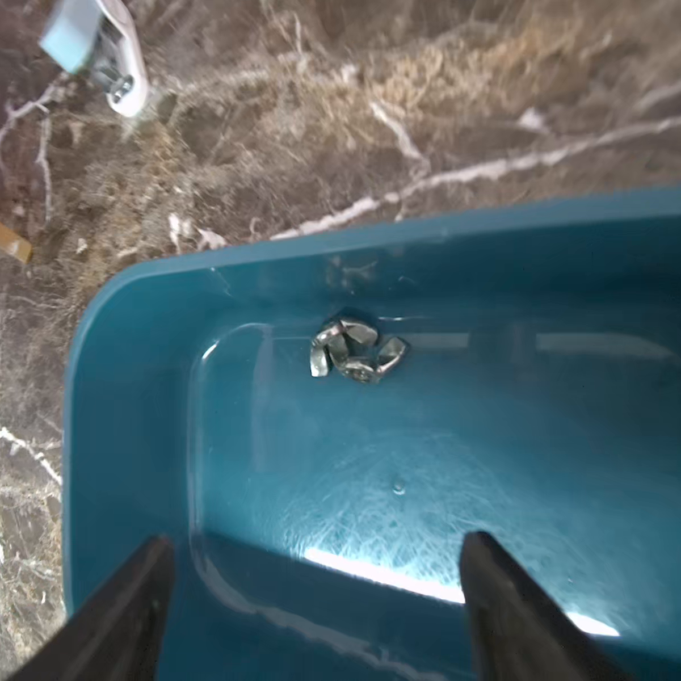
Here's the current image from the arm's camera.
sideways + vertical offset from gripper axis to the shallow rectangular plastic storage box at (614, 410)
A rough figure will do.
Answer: Right 4 in, up 0 in.
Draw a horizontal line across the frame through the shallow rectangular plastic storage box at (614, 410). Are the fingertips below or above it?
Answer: Below.
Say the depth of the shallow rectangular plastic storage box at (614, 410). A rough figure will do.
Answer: About 5 in.
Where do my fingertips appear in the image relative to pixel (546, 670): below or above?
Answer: Above.
